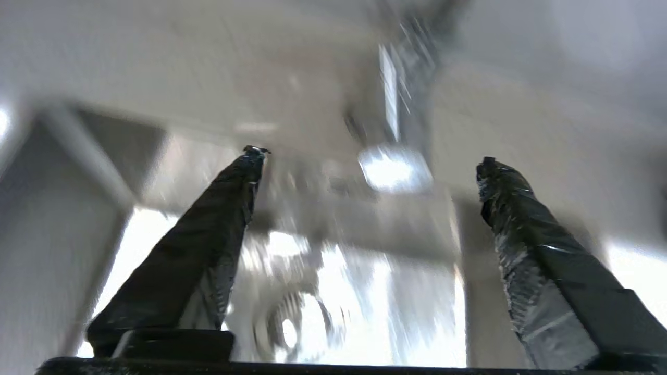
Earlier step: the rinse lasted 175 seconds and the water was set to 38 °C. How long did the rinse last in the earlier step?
The rinse lasted 175 seconds.
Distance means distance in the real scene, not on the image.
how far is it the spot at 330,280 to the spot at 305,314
5.6 cm.
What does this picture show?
It shows a blurry view of a shiny metal sink with a faucet above it, seen between two black-wrapped gripper fingers.
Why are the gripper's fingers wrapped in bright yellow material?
They're wrapped in black, not yellow.
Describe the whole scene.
A shiny steel sink with a round drain fills the lower middle of the view, and a metallic faucet stands behind it. The surrounding surface is a dull grey-beige, and most of the background is out of focus. Two gripper fingers covered in black wrapping reach in from the bottom left and right.
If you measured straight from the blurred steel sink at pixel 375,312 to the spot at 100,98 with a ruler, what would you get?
39.6 cm.
